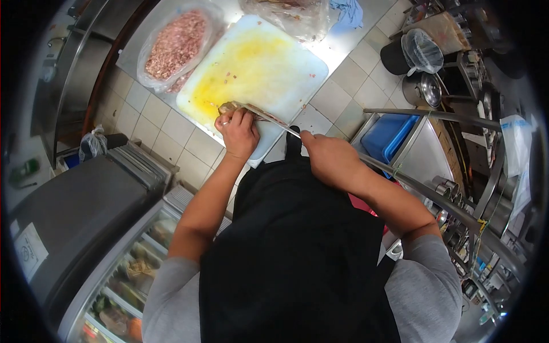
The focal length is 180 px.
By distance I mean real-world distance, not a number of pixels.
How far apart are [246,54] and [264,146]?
0.29 meters

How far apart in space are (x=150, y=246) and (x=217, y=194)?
75.6cm

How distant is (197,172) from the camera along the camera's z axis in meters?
1.48

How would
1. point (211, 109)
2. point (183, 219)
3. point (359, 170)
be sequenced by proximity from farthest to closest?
point (211, 109)
point (183, 219)
point (359, 170)

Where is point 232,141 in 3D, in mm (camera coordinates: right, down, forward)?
(-107, -78, 439)

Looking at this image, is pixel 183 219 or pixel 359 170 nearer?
pixel 359 170

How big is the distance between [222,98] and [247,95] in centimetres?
7.4

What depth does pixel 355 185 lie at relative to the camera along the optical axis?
30.6 cm

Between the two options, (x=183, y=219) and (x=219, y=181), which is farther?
(x=219, y=181)

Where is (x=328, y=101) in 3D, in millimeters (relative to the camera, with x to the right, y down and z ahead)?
(431, -568, 1287)

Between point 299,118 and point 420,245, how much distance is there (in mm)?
1224

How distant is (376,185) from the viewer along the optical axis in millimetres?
292

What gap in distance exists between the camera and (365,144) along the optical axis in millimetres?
1184

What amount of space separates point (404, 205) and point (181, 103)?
0.64 m

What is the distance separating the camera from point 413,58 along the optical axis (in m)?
0.76

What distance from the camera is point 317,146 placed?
0.33 metres

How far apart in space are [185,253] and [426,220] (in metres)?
0.47

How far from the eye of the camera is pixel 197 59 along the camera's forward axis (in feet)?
1.32

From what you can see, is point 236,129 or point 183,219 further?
point 236,129

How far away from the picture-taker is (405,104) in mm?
1241

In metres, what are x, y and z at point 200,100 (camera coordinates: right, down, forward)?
(-0.224, -0.216, 0.467)

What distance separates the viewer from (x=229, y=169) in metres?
0.45

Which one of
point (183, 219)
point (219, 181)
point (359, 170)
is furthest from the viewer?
point (219, 181)
